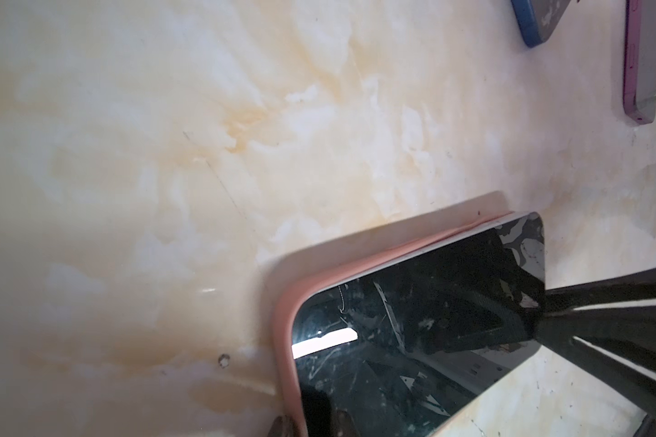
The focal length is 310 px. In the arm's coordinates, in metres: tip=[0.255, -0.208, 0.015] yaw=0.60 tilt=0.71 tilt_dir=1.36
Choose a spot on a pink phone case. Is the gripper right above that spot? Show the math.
Pink phone case: at (287, 331)
Where the gripper would land: (307, 436)
Offset right in the image ≈ -0.009 m
Offset up in the image ≈ 0.031 m
Image right, in the arm's axes = (cos(yaw), sin(yaw)) = (cos(0.60), sin(0.60)) = (0.825, 0.565)
Image up, in the arm's axes = (-sin(yaw), cos(yaw)) = (-0.565, 0.825)
Move = offset right × image right + offset up × image up = -0.009 × (0.825, 0.565) + 0.031 × (-0.565, 0.825) = (-0.025, 0.020) m
Goal = tip + move = (0.255, -0.208) + (-0.025, 0.020) = (0.230, -0.188) m
Length of the move = √((-0.025)² + 0.020²) = 0.032 m
Lined up (within 0.02 m)? 0.032 ≥ 0.02, so no
